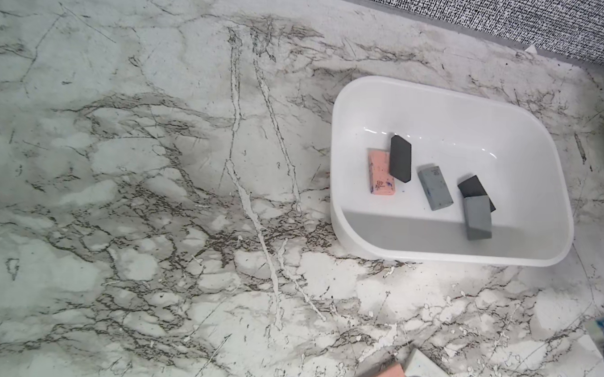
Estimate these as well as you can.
How far from the camera would you say the spot at pixel (238, 198) is? 11.3 in
How far from the camera would you say the spot at pixel (141, 96) is? 12.4 in
How far from the camera would you say the spot at pixel (463, 362) is? 9.9 in
